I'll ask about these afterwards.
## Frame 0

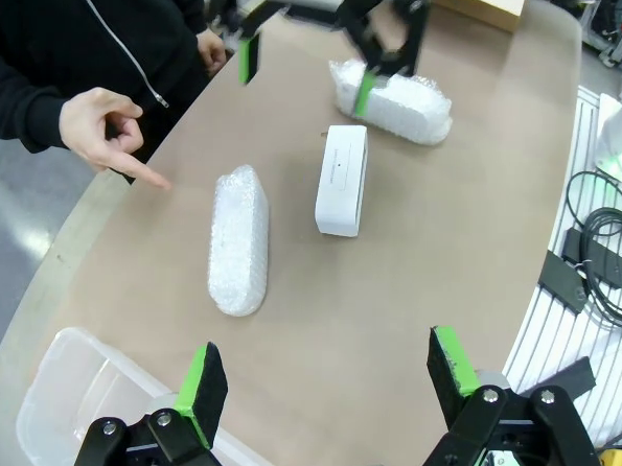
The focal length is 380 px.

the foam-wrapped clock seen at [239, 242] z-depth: 42 cm
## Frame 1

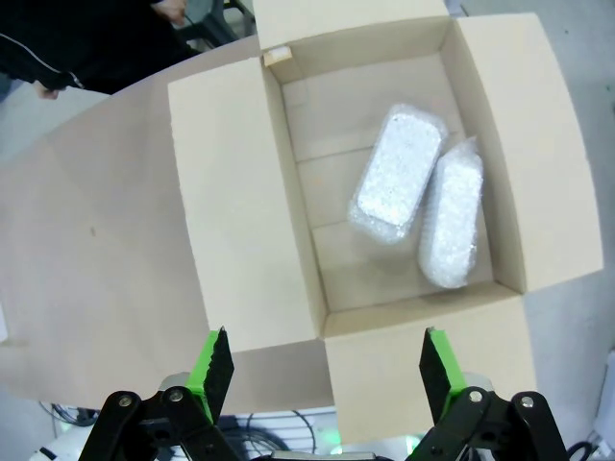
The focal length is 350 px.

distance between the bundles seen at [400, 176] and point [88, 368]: 68 cm
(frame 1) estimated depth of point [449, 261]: 37 cm
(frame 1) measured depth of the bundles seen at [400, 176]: 41 cm
